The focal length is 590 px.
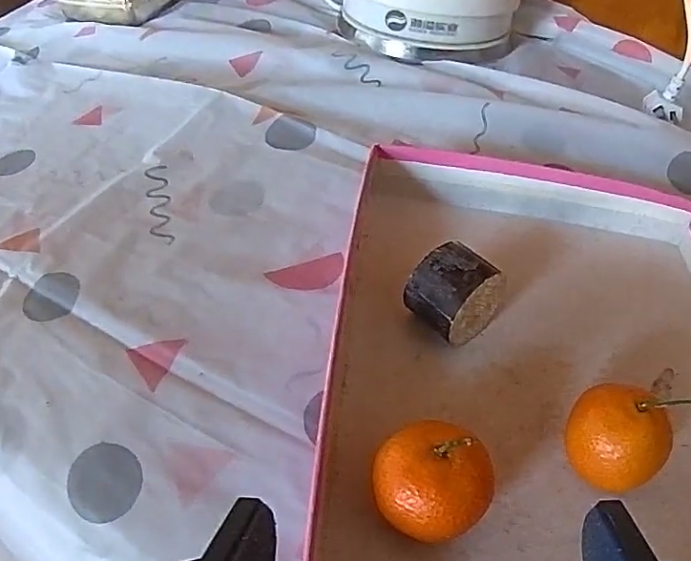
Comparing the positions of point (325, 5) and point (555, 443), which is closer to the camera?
point (555, 443)

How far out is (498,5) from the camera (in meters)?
0.426

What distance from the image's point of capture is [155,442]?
8.10 inches

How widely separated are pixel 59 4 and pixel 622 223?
0.573 meters

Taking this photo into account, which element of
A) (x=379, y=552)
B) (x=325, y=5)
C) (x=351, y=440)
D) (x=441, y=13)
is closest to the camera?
(x=379, y=552)

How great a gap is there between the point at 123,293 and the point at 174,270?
0.027 metres

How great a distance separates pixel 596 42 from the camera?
478 millimetres

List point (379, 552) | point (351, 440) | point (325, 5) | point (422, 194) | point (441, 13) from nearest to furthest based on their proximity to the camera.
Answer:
point (379, 552), point (351, 440), point (422, 194), point (441, 13), point (325, 5)

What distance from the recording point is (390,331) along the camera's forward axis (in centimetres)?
24.5

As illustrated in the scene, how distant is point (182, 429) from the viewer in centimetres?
21.0

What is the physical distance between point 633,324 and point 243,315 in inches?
7.12

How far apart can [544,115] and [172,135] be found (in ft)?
0.786

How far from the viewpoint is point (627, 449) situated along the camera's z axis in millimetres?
177

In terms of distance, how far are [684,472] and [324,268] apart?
184 mm

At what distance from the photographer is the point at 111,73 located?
41.1cm

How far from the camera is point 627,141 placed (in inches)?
13.95

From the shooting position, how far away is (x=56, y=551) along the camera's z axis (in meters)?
0.184

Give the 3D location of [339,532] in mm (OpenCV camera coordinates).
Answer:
(-4, 83, 183)

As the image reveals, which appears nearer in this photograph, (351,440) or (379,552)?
(379,552)

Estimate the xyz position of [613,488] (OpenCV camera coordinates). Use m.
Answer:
(0.095, 0.074, 0.185)

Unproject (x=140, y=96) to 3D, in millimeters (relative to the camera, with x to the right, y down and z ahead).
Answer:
(-147, -132, 386)

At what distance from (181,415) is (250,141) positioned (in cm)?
18.9
